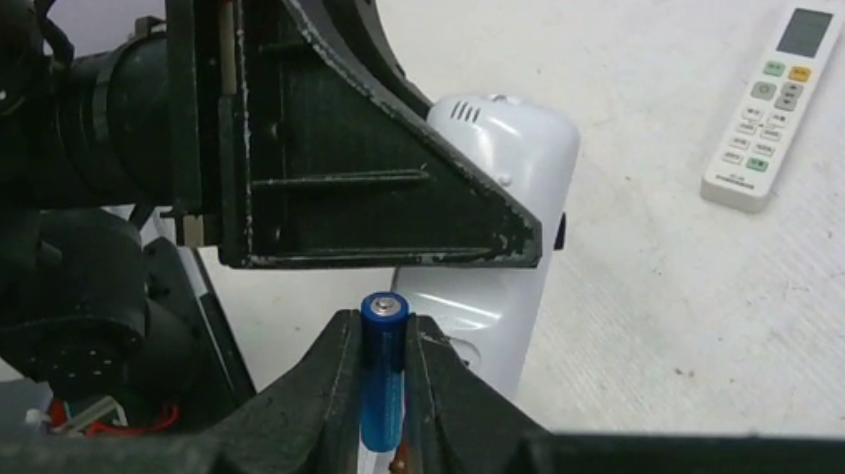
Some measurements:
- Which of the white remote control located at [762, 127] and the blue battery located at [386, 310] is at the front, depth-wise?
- I'd say the blue battery.
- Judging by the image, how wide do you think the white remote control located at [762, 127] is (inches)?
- My estimate is 1.3 inches.
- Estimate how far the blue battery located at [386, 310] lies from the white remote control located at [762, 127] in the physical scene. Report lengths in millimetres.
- Somewhere around 329 millimetres.
